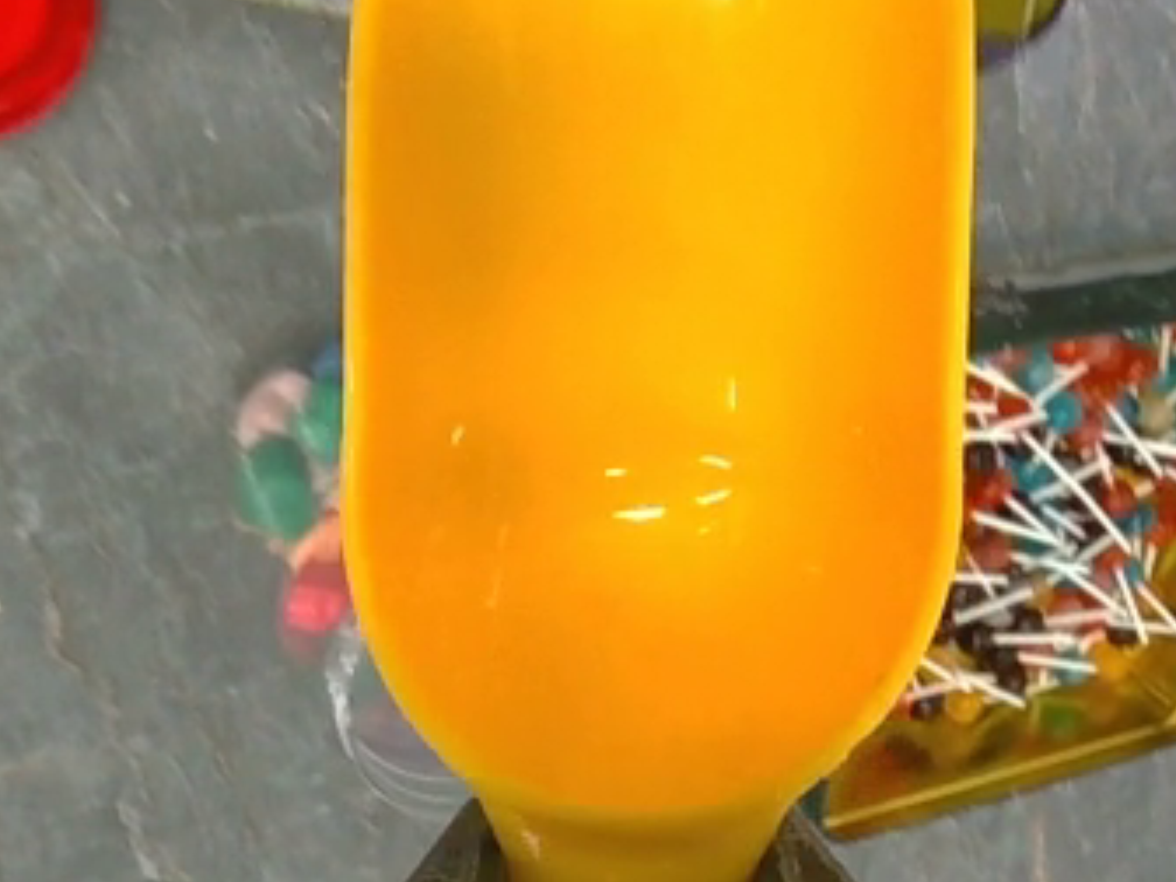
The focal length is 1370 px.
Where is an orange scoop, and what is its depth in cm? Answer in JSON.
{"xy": [656, 323], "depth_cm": 11.5}
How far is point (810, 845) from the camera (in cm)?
12.9
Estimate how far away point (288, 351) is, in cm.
35.4
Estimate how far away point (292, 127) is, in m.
0.327
